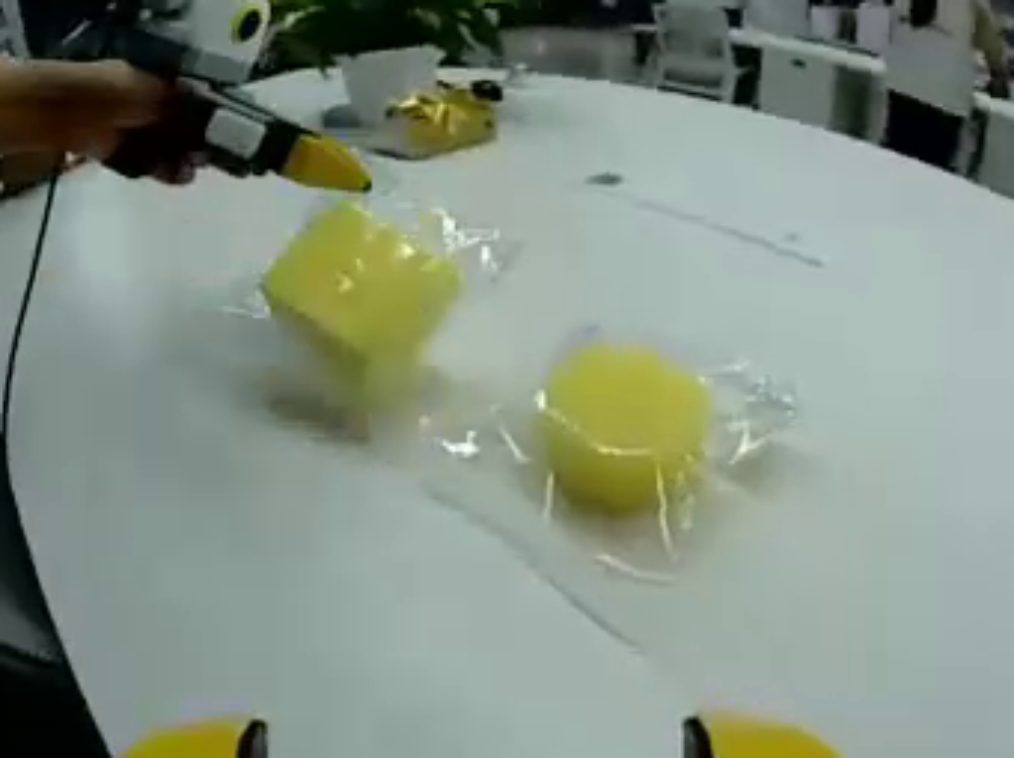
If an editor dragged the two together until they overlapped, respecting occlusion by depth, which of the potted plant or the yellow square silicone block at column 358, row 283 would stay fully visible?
the yellow square silicone block
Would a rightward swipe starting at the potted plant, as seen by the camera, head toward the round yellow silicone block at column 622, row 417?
yes
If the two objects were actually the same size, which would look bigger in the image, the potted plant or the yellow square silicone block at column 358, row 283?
the yellow square silicone block
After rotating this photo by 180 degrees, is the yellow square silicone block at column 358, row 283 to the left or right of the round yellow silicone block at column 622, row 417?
right
